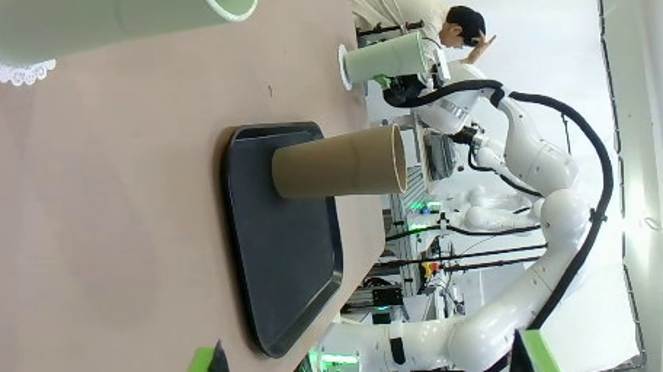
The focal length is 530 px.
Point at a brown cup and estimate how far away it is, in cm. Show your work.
Pixel: (362, 162)
Opposite edges: (336, 137), (341, 195)
Span in the image = sqrt((341 - 336)**2 + (195 - 137)**2) = 58 px
Actual span ~ 6.9 cm
Depth = focal length * actual span / span in the image = 530 * 6.9 / 58 = 63.1 cm
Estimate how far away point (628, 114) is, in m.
3.936
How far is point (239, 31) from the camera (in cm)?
60.7
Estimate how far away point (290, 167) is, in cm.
62.9
